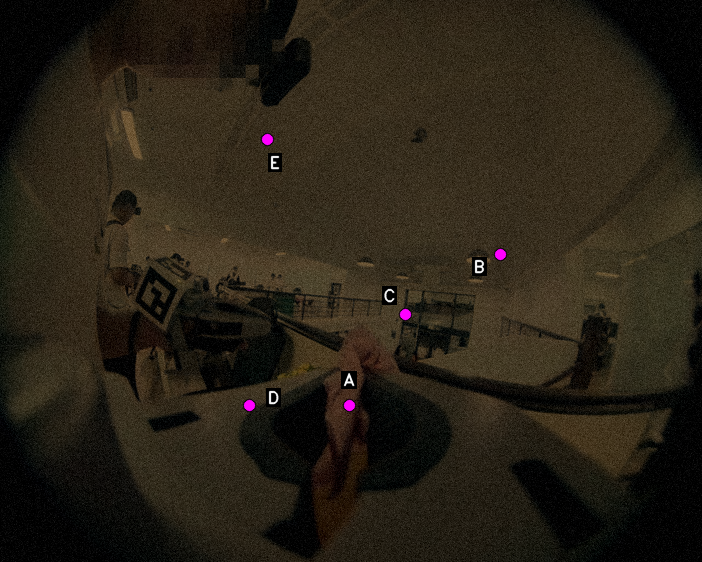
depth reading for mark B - 12.8 feet.
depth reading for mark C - 23.6 feet.
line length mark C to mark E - 24.3 feet.
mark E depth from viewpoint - 6.9 feet.
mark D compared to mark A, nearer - Mark D.
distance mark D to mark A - 0.2 feet.
